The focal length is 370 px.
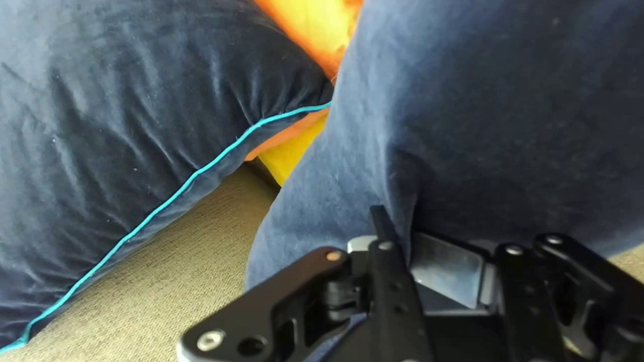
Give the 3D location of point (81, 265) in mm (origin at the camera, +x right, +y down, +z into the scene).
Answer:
(-233, 78, 354)

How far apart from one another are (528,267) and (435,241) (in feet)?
0.101

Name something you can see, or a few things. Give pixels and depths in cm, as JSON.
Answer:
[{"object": "pillow", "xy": [483, 111], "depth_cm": 11.6}]

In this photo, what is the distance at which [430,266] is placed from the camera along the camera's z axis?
0.378 feet

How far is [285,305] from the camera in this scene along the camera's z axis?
0.097 meters

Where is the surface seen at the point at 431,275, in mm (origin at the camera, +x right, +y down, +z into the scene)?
(33, 28, 113)

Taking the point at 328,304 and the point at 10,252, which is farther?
the point at 10,252

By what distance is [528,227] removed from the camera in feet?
0.438

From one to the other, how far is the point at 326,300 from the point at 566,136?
0.091 meters

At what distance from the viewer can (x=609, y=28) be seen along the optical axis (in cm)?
10.2

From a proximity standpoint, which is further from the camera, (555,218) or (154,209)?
(154,209)

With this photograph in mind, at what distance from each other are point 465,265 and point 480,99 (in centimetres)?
5.2

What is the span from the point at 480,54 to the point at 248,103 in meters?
0.239

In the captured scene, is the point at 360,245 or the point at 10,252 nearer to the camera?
the point at 360,245

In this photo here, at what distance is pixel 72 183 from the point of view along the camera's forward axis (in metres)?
0.336

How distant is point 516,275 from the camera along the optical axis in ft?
0.329

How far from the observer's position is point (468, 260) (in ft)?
0.397

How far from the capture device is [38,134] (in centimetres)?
33.5
